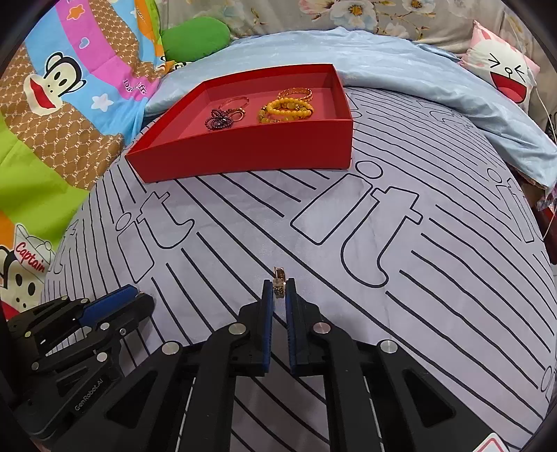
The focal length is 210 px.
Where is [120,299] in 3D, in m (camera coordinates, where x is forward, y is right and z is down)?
(0.125, -0.121, 0.050)

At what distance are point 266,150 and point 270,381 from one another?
0.561 feet

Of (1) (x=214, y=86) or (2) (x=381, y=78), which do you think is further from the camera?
(1) (x=214, y=86)

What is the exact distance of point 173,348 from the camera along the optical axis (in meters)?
0.064

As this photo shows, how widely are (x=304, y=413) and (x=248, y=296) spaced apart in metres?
0.083

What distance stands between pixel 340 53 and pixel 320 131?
43.9 centimetres

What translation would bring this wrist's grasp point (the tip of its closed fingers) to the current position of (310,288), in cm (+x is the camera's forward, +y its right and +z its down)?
(0.1, 1.8, -0.3)

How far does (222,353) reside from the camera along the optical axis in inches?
2.50

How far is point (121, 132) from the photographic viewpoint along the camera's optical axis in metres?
0.333

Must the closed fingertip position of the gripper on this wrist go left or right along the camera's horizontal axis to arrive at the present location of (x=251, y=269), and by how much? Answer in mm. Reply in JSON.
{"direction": "left", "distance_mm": 20}

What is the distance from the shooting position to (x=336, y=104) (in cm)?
23.9

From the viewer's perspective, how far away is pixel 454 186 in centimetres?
15.1

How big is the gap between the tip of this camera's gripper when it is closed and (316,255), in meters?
0.034

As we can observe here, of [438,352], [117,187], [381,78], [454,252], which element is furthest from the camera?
[381,78]

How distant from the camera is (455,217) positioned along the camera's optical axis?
134 mm

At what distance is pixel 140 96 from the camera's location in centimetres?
39.3

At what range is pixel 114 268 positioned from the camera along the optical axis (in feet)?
0.537

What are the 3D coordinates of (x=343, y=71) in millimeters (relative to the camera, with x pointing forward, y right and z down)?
(272, 107, -272)

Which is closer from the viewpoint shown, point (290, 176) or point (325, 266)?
point (325, 266)

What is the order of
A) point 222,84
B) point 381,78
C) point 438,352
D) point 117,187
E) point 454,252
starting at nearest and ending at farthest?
point 438,352, point 454,252, point 117,187, point 381,78, point 222,84

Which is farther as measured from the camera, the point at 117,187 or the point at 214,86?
the point at 214,86

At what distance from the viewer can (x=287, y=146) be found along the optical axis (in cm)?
16.8

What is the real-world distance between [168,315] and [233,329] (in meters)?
0.088

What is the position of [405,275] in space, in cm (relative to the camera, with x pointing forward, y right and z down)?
(12.1, 8.1, 2.7)

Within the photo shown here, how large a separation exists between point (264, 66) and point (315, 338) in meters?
0.478

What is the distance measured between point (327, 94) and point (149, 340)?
0.381 m

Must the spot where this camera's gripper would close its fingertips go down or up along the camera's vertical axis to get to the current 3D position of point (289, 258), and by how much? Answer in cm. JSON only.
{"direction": "up", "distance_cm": 2.0}
